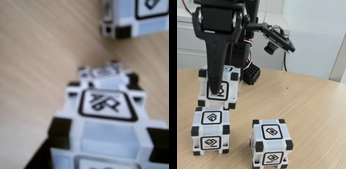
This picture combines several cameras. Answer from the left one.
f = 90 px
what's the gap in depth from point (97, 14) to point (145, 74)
roughly 3.0 cm
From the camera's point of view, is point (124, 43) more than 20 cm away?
nope
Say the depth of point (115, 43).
roughly 12.8 cm
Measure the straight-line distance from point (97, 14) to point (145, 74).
roughly 11.3 cm
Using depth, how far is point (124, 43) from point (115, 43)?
roughly 1.2 cm
